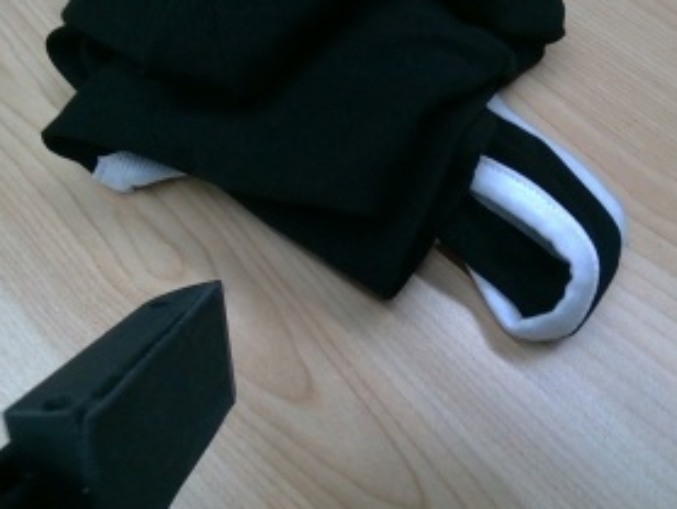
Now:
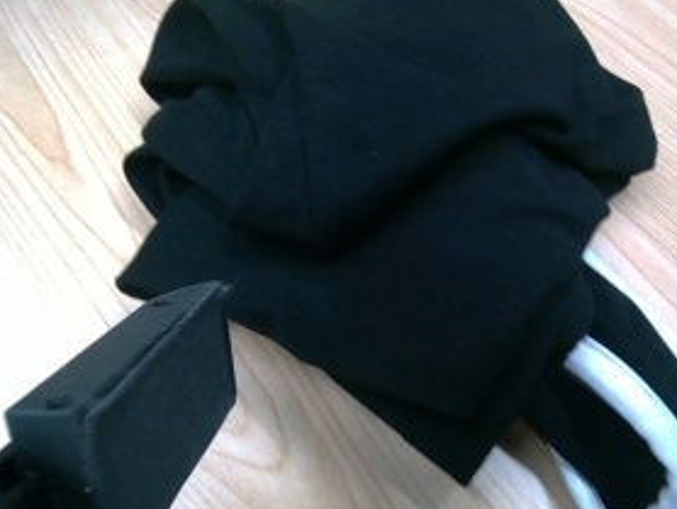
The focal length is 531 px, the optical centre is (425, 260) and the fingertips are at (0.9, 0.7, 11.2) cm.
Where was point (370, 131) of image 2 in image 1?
out of view
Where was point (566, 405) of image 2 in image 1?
[479, 229]
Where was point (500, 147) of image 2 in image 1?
out of view
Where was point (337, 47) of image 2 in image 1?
out of view
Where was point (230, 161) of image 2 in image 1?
[142, 20]
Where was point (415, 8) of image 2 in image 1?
out of view
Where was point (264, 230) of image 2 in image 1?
[177, 74]
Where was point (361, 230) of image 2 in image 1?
[272, 74]
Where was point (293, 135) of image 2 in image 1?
out of view
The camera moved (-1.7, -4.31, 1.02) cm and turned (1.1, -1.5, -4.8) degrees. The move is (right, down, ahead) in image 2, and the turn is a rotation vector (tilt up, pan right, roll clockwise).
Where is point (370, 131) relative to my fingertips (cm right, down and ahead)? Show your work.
Same point in image 1: out of view, so can't triangulate
Depth ≈ 13.1 cm
Right of the camera = (x − centre x) × depth ÷ focal length = (370 − 425) × 13.1 ÷ 531 = -1.4 cm
Down from the camera = (y − centre y) × depth ÷ focal length = (131 − 260) × 13.1 ÷ 531 = -3.2 cm
From the fingertips = (right, down, depth) − fingertips = (-1.4, -3.2, 13.1) − (0.9, 0.7, 11.2) = (-2.3, -3.9, 1.9) cm
Would the fingertips close on that exact spot? no
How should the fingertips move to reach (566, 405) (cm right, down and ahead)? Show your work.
Same point in image 1: (479, 229)
Lens distortion: small
With the camera's turn undone = (479, 229) rotated by (-1.1, 1.5, 4.8) degrees = (495, 244)
Parallax in y = 244 − 405 = -161 px
Pixels from centre = 244 − 260 = -16 px
Depth = (focal length × move down − pixels from centre × move ahead) ÷ parallax = (531 × (-4.31) − (-16) × 1.02) ÷ (-161) = (-2288.61 − (-16.32)) ÷ (-161) = -2272.29 ÷ (-161) = 14.1 cm
Right of the camera = (x − centre x) × depth ÷ focal length = (566 − 425) × 14.1 ÷ 531 = 3.7 cm
Down from the camera = (y − centre y) × depth ÷ focal length = (405 − 260) × 14.1 ÷ 531 = 3.9 cm
From the fingertips = (right, down, depth) − fingertips = (3.7, 3.9, 14.1) − (0.9, 0.7, 11.2) = (2.8, 3.2, 2.9) cm
Would the fingertips close on that exact spot? no
